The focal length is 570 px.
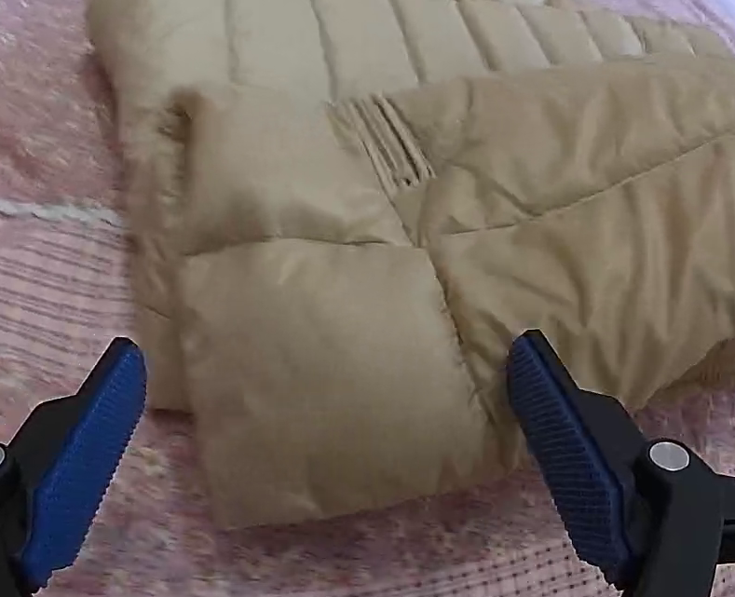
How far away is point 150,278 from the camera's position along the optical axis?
0.686 ft

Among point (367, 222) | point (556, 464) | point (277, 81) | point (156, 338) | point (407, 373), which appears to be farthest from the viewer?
point (277, 81)

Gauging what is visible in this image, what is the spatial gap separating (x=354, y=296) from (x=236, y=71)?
0.147 m

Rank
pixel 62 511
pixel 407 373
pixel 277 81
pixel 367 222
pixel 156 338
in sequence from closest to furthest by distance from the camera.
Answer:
pixel 62 511 → pixel 407 373 → pixel 367 222 → pixel 156 338 → pixel 277 81

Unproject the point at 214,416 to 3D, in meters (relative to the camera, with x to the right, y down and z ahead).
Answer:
(-0.038, 0.031, 0.138)

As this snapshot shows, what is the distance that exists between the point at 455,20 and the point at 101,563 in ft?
1.029

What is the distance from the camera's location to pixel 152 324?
202 millimetres

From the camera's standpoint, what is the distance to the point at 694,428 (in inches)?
9.54

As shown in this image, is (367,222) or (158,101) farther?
(158,101)

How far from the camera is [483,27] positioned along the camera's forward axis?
11.59 inches

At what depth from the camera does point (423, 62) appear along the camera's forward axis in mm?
271

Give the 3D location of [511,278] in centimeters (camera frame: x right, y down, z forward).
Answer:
(3.7, -0.5, 14.1)

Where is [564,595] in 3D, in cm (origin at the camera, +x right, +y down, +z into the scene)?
(7.7, 11.9, 19.0)

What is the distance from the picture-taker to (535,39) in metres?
0.301

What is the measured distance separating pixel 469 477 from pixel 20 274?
18.0cm

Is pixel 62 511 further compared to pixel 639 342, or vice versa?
pixel 639 342

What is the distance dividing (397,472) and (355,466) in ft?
0.033

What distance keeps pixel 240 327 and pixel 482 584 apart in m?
0.132

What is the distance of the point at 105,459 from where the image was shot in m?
0.087

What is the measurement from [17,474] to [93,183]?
0.188 meters

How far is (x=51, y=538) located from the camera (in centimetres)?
6.5

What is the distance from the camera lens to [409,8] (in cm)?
28.9

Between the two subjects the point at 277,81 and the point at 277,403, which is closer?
the point at 277,403
